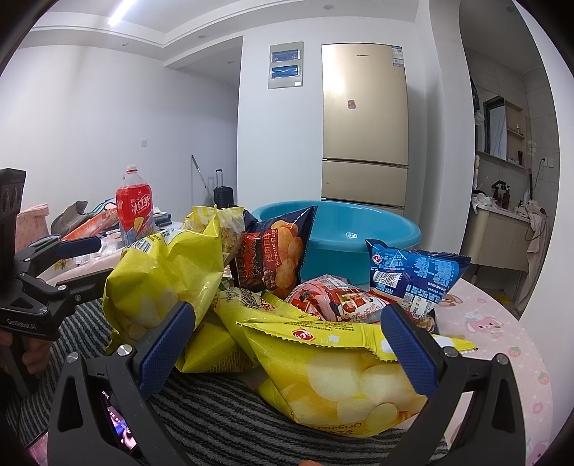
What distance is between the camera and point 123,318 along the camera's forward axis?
11.1cm

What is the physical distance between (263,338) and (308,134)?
6.114 feet

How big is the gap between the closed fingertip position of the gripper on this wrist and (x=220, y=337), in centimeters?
6.8

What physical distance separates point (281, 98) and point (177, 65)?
1812 mm

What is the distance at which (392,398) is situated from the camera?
9.3 centimetres

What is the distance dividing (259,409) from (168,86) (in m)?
3.344

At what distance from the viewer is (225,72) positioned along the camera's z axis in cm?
261.3

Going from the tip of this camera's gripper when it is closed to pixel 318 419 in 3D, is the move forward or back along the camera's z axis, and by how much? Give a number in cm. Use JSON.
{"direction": "back", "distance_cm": 3.3}

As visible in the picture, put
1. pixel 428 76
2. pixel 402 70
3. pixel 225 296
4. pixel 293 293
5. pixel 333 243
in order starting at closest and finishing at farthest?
pixel 225 296
pixel 293 293
pixel 333 243
pixel 402 70
pixel 428 76

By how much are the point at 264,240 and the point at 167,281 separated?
0.151m

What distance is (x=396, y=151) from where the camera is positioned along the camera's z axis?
3.597ft

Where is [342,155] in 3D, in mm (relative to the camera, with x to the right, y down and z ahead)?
(329, -500, 1222)

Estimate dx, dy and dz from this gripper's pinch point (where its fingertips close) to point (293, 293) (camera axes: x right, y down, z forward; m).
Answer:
(0.006, 0.023, 0.108)

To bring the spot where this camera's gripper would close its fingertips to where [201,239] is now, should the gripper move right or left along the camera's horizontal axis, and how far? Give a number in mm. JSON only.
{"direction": "left", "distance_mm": 62}

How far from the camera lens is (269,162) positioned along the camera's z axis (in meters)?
1.922

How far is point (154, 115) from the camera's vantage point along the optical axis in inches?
82.43

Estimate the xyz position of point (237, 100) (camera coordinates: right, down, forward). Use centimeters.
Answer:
(-92.7, -259.0, 348.1)

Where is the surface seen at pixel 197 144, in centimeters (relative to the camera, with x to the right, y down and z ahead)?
(-135.9, -144.9, 296.1)

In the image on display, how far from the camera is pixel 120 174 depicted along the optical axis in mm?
1897

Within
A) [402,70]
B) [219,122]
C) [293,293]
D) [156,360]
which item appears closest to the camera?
[156,360]

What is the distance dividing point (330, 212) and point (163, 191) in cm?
272.4

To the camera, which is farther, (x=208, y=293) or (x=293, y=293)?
(x=293, y=293)

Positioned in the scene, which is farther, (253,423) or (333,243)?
(333,243)

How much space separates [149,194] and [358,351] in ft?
1.788

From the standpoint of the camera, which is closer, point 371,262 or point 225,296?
point 225,296

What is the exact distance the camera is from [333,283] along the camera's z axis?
0.769 ft

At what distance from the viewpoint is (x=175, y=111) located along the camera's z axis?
2.387m
